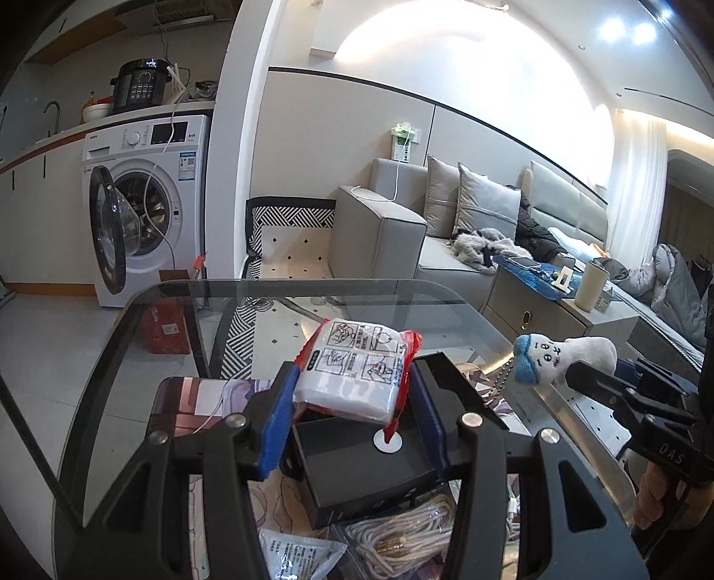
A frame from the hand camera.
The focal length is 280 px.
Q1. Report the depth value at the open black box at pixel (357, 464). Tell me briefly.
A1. Depth: 22.6 centimeters.

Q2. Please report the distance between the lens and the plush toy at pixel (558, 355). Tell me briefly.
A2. Depth: 13.7 centimeters.

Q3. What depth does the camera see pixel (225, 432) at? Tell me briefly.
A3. Roughly 6.9 centimeters from the viewpoint.

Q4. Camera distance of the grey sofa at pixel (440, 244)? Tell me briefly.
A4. Estimated at 136.9 centimeters.

